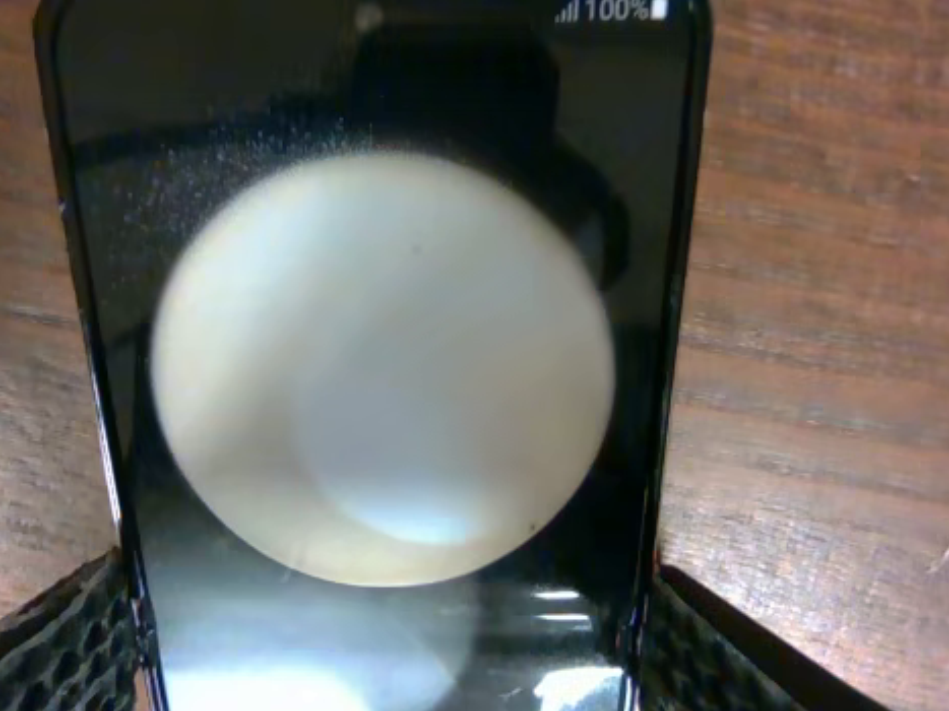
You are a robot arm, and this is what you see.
(1) Tell me the gap between the fingertips and the phone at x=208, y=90. Use cm.
Solution: 7.2 centimetres
